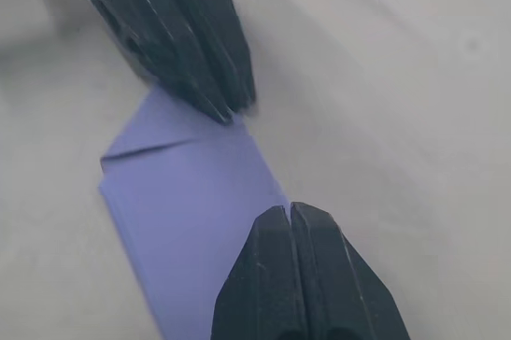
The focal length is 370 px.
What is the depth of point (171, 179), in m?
0.109
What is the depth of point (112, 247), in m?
0.098
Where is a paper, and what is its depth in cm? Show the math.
Pixel: (187, 185)
Edge pixels: (133, 265), (285, 198)
Apparent size = √((285 − 133)² + (265 − 198)²) = 166 px
Physical size ≈ 4.7 cm
Depth = focal length × physical size / apparent size = 370 × 4.7 / 166 = 10.5 cm
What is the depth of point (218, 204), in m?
0.107
